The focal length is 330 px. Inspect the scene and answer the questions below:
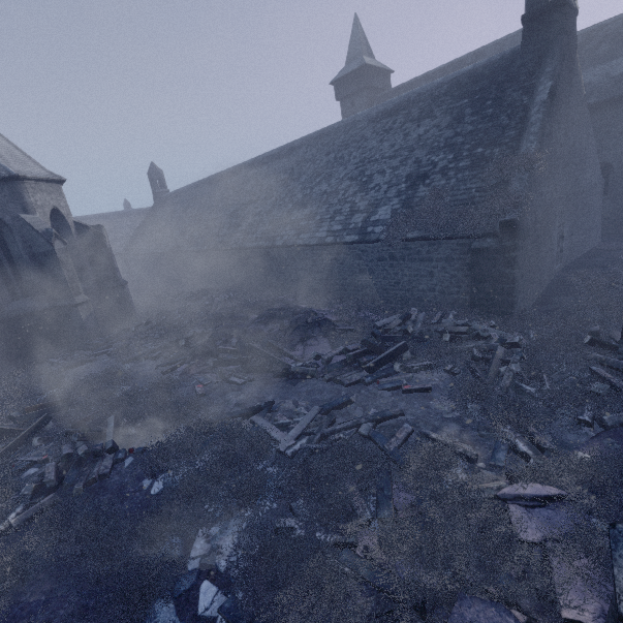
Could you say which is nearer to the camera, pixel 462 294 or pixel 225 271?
pixel 462 294

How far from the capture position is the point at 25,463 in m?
7.35

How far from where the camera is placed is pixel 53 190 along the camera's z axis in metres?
15.0

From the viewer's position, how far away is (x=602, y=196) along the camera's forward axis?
19.7 meters

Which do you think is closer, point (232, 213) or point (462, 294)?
point (462, 294)

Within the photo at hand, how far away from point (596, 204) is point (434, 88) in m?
10.4

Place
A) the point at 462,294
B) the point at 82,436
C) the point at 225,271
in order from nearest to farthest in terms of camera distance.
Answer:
1. the point at 82,436
2. the point at 462,294
3. the point at 225,271

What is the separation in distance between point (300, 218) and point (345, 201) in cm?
295

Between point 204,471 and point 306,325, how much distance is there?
20.8 feet

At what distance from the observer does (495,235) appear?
995cm

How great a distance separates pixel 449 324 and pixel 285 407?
5.43 meters

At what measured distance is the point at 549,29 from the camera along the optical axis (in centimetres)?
1185

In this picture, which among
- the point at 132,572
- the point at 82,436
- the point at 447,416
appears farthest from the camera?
the point at 82,436

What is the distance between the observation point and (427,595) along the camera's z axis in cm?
365

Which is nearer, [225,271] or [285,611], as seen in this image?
[285,611]

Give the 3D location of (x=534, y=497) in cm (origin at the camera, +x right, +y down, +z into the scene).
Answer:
(298, 249, 445)

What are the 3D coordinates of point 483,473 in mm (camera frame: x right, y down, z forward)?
(2716, 2569, 5266)

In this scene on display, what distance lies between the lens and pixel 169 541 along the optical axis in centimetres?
470

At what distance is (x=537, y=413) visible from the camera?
19.5 ft

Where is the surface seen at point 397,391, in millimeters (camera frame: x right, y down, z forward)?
(2054, 1906, 7947)

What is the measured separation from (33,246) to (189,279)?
1481 cm

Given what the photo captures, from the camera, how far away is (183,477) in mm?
5996

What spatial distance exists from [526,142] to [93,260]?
19.1 meters
